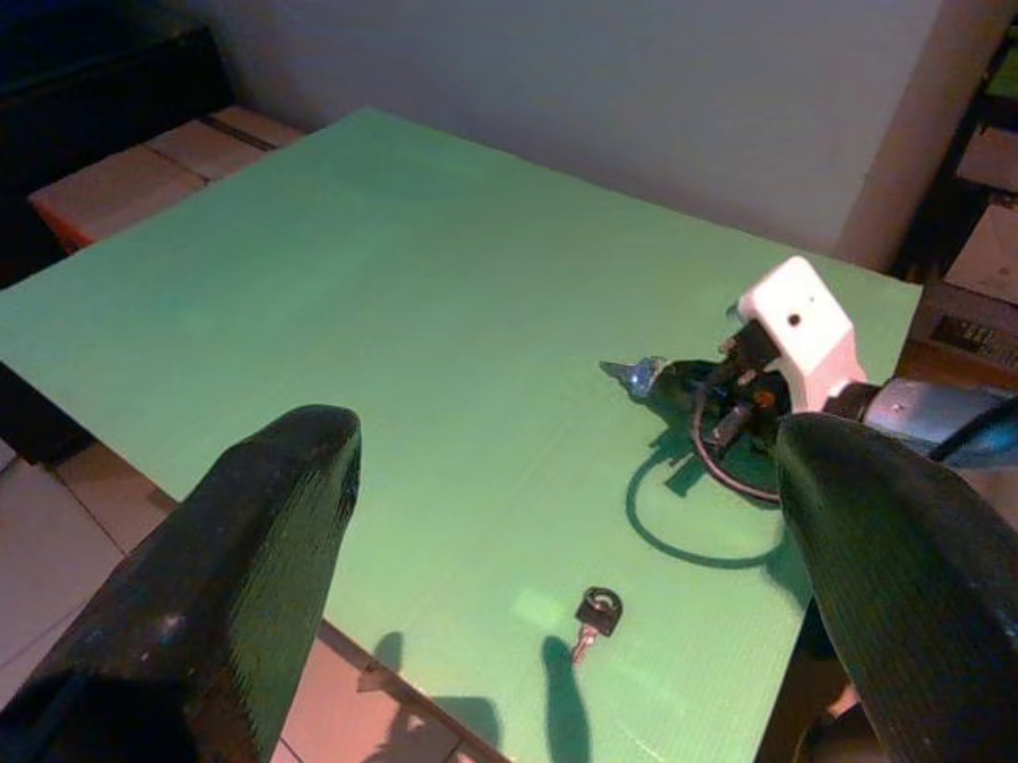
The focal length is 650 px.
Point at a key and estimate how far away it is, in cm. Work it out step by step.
Location: (598, 612)
Edge pixels: (575, 664), (609, 590)
Apparent size = sqrt((609 - 575)^2 + (664 - 590)^2) = 81 px
True size ≈ 4.2 cm
Depth = focal length * true size / apparent size = 650 * 4.2 / 81 = 33.7 cm
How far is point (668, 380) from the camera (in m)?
0.410
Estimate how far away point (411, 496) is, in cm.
38.5
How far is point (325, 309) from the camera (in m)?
0.497
